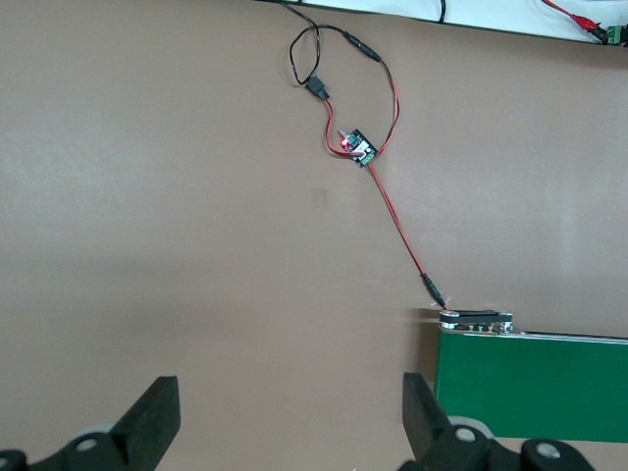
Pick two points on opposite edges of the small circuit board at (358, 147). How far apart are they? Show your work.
Real span ≈ 6.6 cm
Edges: (342, 129), (370, 161)
Span in pixels = √((370 - 342)² + (161 - 129)²) = 43 px
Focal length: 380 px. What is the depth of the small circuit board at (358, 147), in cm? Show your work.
Depth = focal length · real span / span in pixels = 380 · 6.6 / 43 = 58.3 cm
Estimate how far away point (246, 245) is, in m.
0.577
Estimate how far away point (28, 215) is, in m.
0.554
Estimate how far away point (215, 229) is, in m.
0.572
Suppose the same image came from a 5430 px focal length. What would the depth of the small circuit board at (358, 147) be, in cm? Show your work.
Depth = focal length · real span / span in pixels = 5430 · 6.6 / 43 = 833.4 cm
